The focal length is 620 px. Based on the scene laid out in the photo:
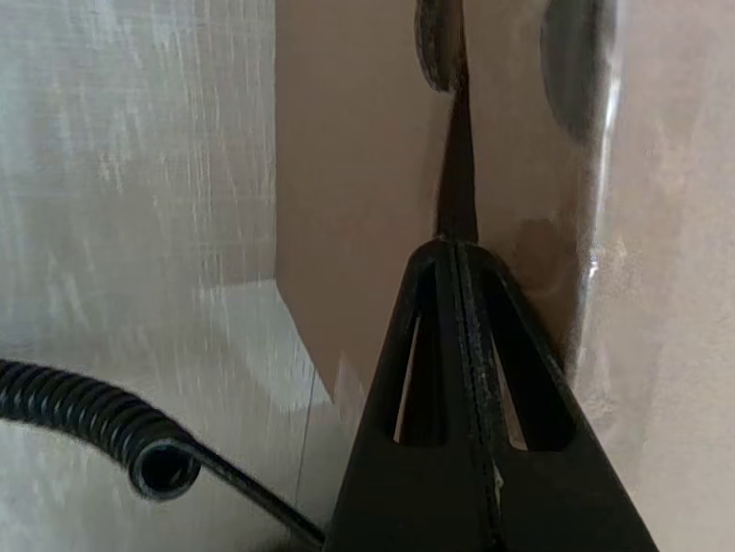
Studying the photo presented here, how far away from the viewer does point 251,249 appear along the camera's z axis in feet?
1.078

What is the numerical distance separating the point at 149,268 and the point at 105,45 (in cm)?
10.2

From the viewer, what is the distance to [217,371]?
0.343 metres

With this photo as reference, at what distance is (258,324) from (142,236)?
0.083 meters

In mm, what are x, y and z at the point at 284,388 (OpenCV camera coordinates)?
(-50, 68, 376)

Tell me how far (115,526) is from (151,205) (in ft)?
0.655

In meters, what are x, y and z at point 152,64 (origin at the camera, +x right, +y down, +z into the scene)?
(-0.090, -0.089, 0.265)

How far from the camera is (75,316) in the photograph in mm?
293

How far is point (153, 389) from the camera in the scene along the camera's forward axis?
32.8 centimetres

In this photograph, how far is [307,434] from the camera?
1.319ft

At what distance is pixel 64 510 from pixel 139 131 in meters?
0.213

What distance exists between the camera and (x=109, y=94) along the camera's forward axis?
264 millimetres

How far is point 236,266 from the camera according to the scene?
1.075 feet

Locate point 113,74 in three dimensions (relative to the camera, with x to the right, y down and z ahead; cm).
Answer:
(-10.5, -8.3, 26.1)

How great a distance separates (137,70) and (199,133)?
0.037m

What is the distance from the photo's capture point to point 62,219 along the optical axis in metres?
0.276

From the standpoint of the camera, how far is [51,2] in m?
0.241
